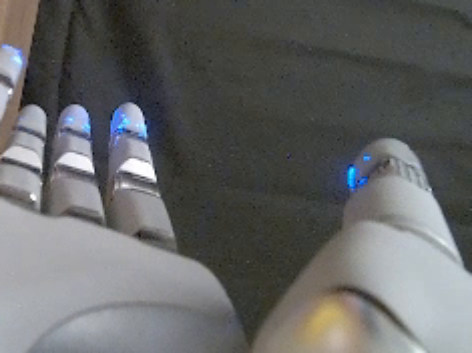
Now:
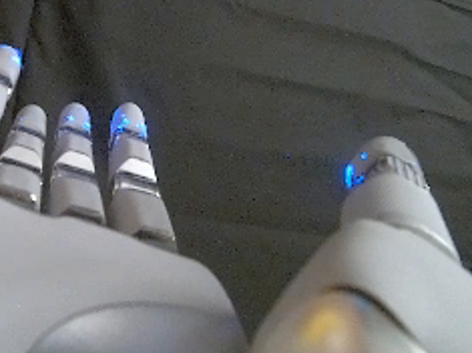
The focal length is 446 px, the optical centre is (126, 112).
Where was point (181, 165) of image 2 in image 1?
[232, 136]
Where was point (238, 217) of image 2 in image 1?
[284, 190]
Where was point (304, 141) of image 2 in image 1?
[354, 113]
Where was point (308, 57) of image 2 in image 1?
[359, 26]
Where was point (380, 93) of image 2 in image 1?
[437, 63]
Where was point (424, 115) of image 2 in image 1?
out of view
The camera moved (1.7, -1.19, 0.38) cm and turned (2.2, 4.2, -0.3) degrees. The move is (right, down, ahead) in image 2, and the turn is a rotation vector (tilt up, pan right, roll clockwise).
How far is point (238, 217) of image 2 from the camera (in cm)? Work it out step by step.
In image 1: (284, 190)
Lens distortion: small, but non-square pixels can throw off triangulation
Estimated depth ≈ 64.5 cm
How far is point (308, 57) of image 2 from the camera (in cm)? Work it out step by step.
In image 1: (359, 26)
Lens distortion: small, but non-square pixels can throw off triangulation
Estimated depth ≈ 66.5 cm
